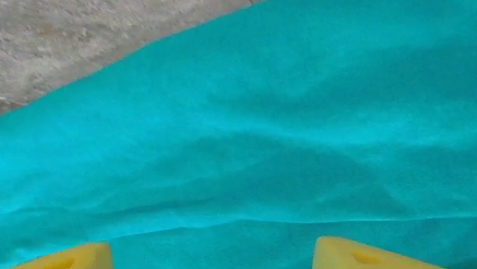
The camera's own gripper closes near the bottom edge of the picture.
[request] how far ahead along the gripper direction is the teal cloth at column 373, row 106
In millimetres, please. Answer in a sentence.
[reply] The along-axis distance from the fingertips to the teal cloth at column 373, row 106 works out to 69 mm.
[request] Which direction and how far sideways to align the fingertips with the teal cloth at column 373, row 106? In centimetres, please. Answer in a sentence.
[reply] Measured sideways from the fingers, the position of the teal cloth at column 373, row 106 is 5.9 cm right.
